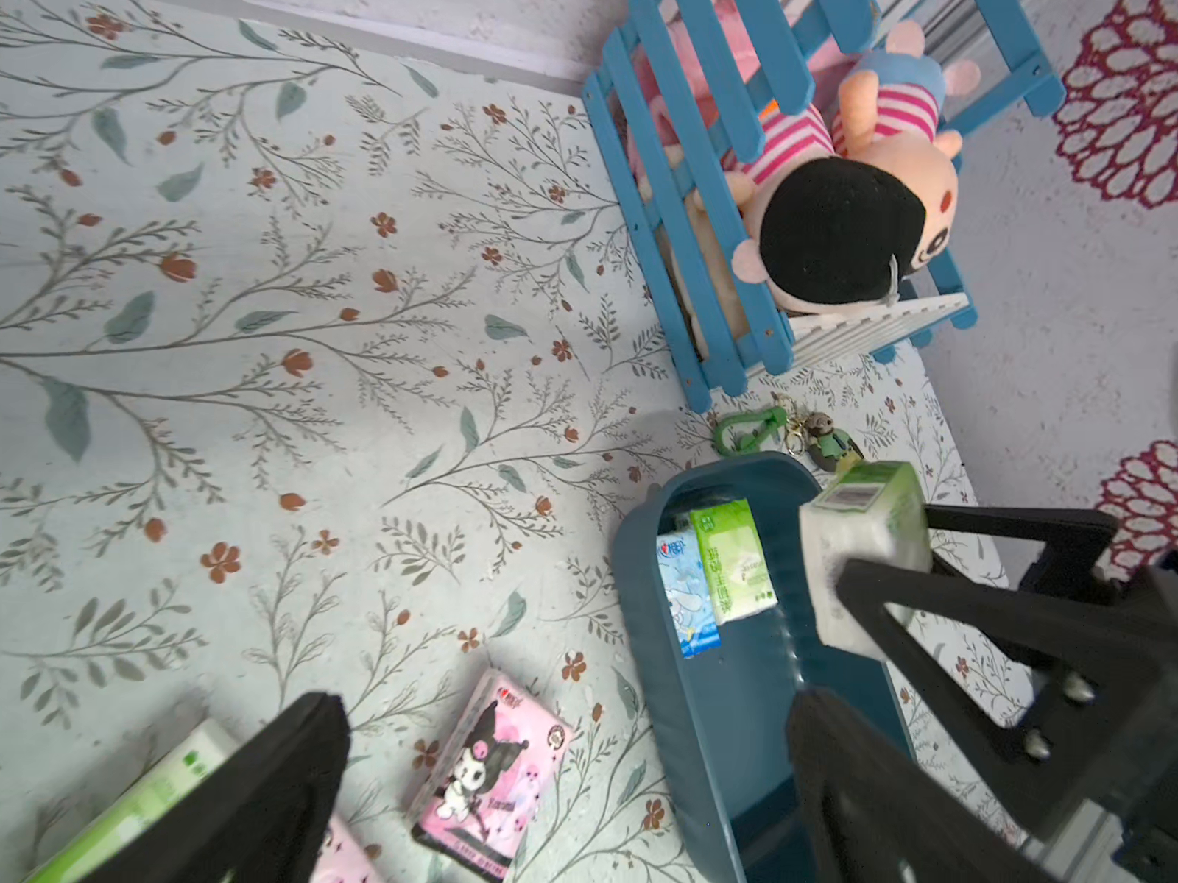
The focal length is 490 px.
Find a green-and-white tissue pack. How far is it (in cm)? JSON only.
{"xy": [862, 522], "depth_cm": 18.6}
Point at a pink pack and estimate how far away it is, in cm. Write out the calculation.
Location: (499, 761)
Opposite edges: (445, 749), (538, 800)
Apparent size = √((538 - 445)² + (800 - 749)²) = 106 px
Physical size ≈ 5.3 cm
Distance = focal length · physical size / apparent size = 490 · 5.3 / 106 = 24.5 cm
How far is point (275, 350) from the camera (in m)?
0.283
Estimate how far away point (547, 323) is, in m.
0.374
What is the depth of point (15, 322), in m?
0.234
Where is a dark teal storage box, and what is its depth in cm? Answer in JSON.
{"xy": [720, 697], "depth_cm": 34.3}
